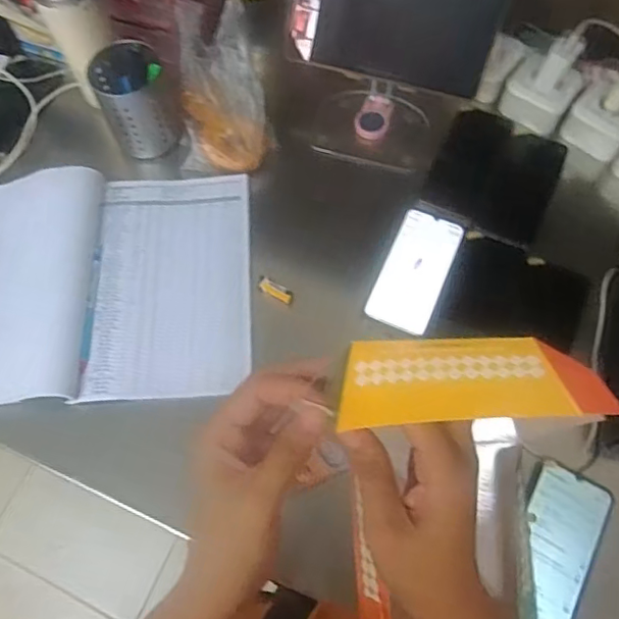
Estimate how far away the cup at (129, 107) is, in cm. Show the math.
Edges: (109, 44), (167, 155)
Real size ≈ 16.7 cm
Apparent size = √((167 − 109)² + (155 − 44)²) = 125 px
Focal length ≈ 580 px
Depth = focal length × real size / apparent size = 580 × 16.7 / 125 = 77.5 cm
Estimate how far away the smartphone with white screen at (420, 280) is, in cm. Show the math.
Edges: (439, 216), (393, 329)
Real size ≈ 14.9 cm
Apparent size = √((439 − 393)² + (329 − 216)²) = 122 px
Depth = focal length × real size / apparent size = 580 × 14.9 / 122 = 70.8 cm
